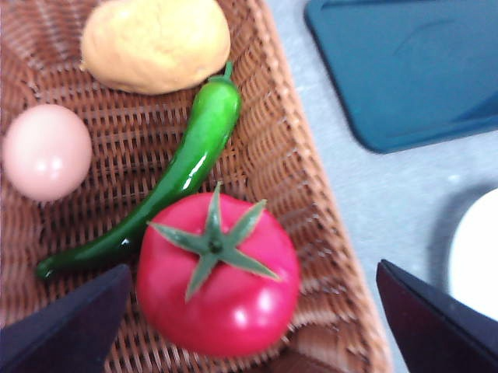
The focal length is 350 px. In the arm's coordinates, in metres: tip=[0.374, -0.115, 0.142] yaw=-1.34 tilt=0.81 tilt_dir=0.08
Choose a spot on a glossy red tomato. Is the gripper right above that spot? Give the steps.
Glossy red tomato: at (219, 275)
Spot straight below the gripper: (245, 286)
Offset right in the picture ≈ -0.012 m
Offset up in the picture ≈ 0.005 m
Picture right, in the arm's axes = (cos(yaw), sin(yaw)) = (cos(-1.34), sin(-1.34)) = (0.229, -0.973)
Picture up, in the arm's axes = (-sin(yaw), cos(yaw)) = (0.973, 0.229)
Move = offset right × picture right + offset up × picture up = -0.012 × (0.229, -0.973) + 0.005 × (0.973, 0.229) = (0.002, 0.013) m
New position = tip + move = (0.374, -0.115) + (0.002, 0.013) = (0.376, -0.102) m
Length of the move = √(0.002² + 0.013²) = 0.013 m
Lined up (within 0.02 m)? 0.013 < 0.02, so yes
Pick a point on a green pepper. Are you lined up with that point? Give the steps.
Green pepper: at (183, 166)
Spot straight below the gripper: (245, 286)
Offset right in the picture ≈ -0.035 m
Offset up in the picture ≈ 0.076 m
Picture right, in the arm's axes = (cos(yaw), sin(yaw)) = (cos(-1.34), sin(-1.34)) = (0.229, -0.973)
Picture up, in the arm's axes = (-sin(yaw), cos(yaw)) = (0.973, 0.229)
Move = offset right × picture right + offset up × picture up = -0.035 × (0.229, -0.973) + 0.076 × (0.973, 0.229) = (0.066, 0.051) m
New position = tip + move = (0.374, -0.115) + (0.066, 0.051) = (0.440, -0.064) m
Length of the move = √(0.066² + 0.051²) = 0.083 m
Lined up (within 0.02 m)? 0.083 ≥ 0.02, so no
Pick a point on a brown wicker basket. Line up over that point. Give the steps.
Brown wicker basket: at (311, 187)
Spot straight below the gripper: (245, 286)
Offset right in the picture ≈ 0.038 m
Offset up in the picture ≈ 0.058 m
Picture right, in the arm's axes = (cos(yaw), sin(yaw)) = (cos(-1.34), sin(-1.34)) = (0.229, -0.973)
Picture up, in the arm's axes = (-sin(yaw), cos(yaw)) = (0.973, 0.229)
Move = offset right × picture right + offset up × picture up = 0.038 × (0.229, -0.973) + 0.058 × (0.973, 0.229) = (0.065, -0.024) m
New position = tip + move = (0.374, -0.115) + (0.065, -0.024) = (0.439, -0.139) m
Length of the move = √(0.065² + (-0.024)²) = 0.069 m
Lined up before the move (within 0.02 m)? 0.069 ≥ 0.02, so no
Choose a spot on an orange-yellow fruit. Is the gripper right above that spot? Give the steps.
Orange-yellow fruit: at (156, 43)
Spot straight below the gripper: (245, 286)
Offset right in the picture ≈ -0.053 m
Offset up in the picture ≈ 0.138 m
Picture right, in the arm's axes = (cos(yaw), sin(yaw)) = (cos(-1.34), sin(-1.34)) = (0.229, -0.973)
Picture up, in the arm's axes = (-sin(yaw), cos(yaw)) = (0.973, 0.229)
Move = offset right × picture right + offset up × picture up = -0.053 × (0.229, -0.973) + 0.138 × (0.973, 0.229) = (0.122, 0.083) m
New position = tip + move = (0.374, -0.115) + (0.122, 0.083) = (0.496, -0.032) m
Length of the move = √(0.122² + 0.083²) = 0.148 m
Lined up (within 0.02 m)? 0.148 ≥ 0.02, so no
